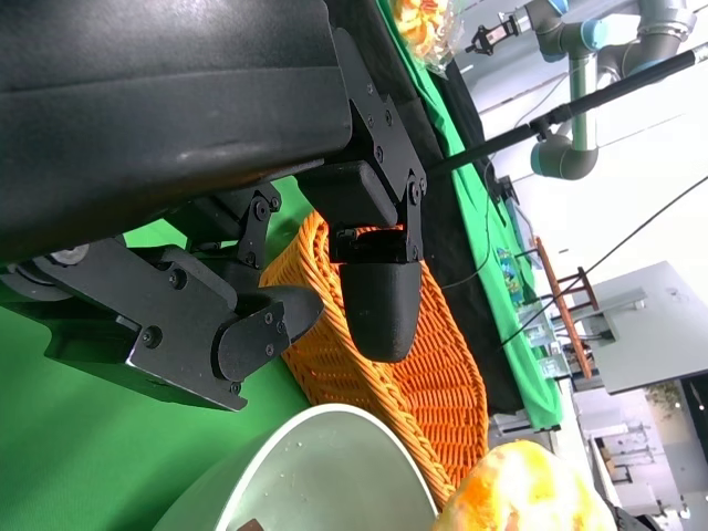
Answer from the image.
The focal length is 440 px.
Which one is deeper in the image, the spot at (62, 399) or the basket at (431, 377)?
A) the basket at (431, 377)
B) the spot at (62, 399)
A)
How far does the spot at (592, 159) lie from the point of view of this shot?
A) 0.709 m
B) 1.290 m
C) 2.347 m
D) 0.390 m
B)
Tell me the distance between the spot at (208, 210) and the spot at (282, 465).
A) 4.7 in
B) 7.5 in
B)
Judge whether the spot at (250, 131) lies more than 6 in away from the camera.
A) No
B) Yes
A)
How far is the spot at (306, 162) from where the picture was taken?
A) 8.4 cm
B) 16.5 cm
A)
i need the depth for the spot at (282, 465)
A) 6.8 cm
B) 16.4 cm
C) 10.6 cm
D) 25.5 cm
D)
